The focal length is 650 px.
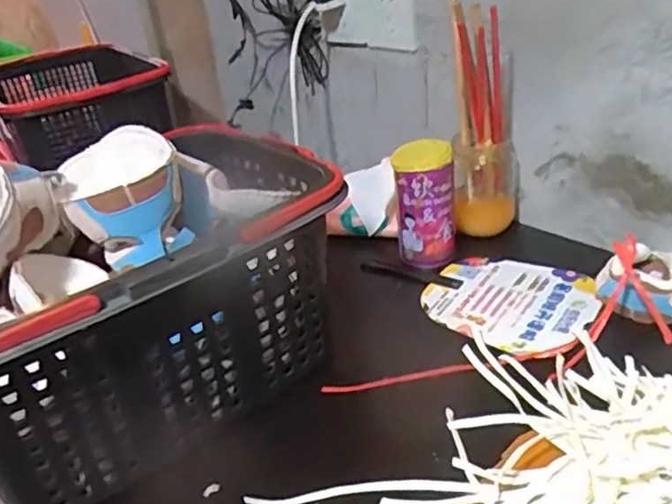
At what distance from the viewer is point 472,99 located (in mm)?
726

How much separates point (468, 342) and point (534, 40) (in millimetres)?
349

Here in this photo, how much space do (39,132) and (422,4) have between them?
564 millimetres

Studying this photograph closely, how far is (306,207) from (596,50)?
37.2 cm

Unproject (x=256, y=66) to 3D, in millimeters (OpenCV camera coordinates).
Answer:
(-132, -307, 1080)

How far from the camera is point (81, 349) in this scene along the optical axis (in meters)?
0.429

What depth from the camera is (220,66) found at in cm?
118.0

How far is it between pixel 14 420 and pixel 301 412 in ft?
0.728

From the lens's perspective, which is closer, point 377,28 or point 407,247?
point 407,247

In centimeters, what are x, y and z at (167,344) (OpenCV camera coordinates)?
(-12.3, 6.7, 47.4)

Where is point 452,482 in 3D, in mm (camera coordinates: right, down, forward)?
(84, 166, 466)

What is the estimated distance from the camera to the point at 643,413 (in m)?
0.462

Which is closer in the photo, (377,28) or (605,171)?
(605,171)

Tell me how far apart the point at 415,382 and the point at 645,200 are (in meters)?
0.321

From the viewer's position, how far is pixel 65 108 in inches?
34.21

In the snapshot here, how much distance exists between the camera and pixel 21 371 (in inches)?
16.11

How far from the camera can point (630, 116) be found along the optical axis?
0.650 meters

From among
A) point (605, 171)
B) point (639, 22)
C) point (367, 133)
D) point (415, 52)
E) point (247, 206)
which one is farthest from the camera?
point (367, 133)

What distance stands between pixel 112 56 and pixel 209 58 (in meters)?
0.174

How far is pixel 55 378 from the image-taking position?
42.9cm

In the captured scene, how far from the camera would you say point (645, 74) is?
62.5 cm

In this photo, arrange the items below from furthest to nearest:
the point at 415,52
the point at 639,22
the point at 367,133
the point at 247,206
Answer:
the point at 367,133, the point at 415,52, the point at 639,22, the point at 247,206
